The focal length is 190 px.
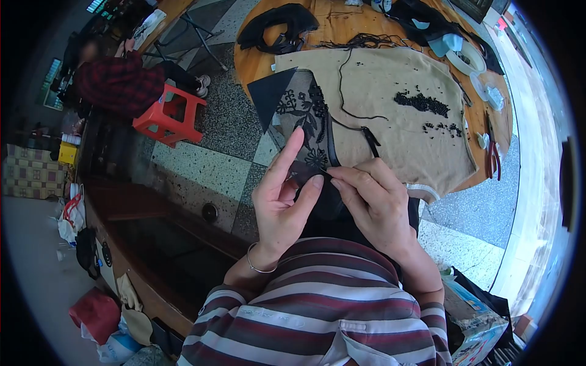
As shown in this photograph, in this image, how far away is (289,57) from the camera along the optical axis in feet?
1.228

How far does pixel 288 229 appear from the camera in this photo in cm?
19.1

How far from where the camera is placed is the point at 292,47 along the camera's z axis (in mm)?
368

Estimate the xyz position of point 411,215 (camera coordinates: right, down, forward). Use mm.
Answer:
(295, 75, 372)

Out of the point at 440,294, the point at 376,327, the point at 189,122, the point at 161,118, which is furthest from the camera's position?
the point at 189,122

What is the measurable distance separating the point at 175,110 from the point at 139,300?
1568 millimetres

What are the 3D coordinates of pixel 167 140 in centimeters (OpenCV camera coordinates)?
(-98.0, -35.2, 127.2)

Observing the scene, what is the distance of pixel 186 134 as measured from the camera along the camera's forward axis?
119.1 centimetres

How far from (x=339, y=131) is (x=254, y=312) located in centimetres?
33.0

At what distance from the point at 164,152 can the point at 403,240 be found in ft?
5.835

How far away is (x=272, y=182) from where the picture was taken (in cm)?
18.9

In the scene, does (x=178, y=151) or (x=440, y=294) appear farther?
(x=178, y=151)

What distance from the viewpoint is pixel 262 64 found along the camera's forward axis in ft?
1.301

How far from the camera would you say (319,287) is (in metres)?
0.210

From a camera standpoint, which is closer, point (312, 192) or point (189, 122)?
point (312, 192)

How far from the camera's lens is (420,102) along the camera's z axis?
0.971 ft

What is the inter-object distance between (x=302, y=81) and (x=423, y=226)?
1.114 metres

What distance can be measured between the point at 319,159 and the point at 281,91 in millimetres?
84

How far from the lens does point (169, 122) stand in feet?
3.344

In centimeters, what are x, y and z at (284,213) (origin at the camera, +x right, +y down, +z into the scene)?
(-0.4, 3.2, 20.0)

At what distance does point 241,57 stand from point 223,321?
0.569 m

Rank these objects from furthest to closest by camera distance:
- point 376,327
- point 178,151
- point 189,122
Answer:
point 178,151 > point 189,122 > point 376,327

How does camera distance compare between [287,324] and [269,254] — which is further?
[269,254]
